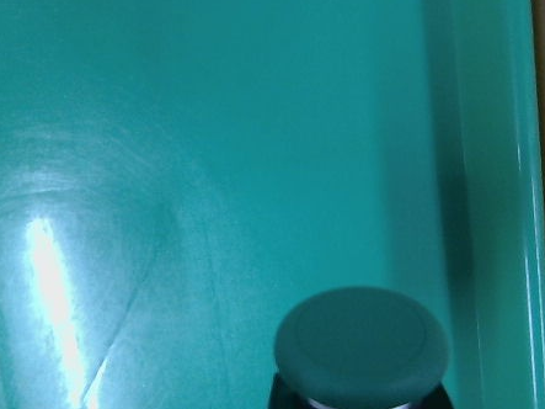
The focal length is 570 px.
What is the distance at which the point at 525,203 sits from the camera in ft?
0.65

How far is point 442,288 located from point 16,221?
0.564 ft

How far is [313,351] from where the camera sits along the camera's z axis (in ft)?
0.42

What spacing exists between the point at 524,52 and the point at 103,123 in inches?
6.17

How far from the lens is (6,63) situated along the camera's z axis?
0.736 ft

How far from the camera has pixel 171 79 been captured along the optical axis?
0.731 feet

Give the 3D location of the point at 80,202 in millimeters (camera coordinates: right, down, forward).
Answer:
(-75, -1, 231)

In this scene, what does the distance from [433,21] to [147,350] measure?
0.17 metres

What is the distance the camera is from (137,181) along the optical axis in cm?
22.9

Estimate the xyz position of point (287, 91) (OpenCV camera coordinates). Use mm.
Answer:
(6, -44, 222)

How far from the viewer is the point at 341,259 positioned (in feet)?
0.76

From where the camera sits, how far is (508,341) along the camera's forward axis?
21.6 cm

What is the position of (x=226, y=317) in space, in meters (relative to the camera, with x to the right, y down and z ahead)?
(-0.018, 0.046, 0.235)

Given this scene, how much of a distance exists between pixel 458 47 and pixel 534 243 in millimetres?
79

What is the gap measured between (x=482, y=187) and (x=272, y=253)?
8.6 centimetres

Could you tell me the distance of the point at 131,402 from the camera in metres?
0.24

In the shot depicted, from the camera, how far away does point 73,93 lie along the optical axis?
22.5 cm

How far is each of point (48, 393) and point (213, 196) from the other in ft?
0.35
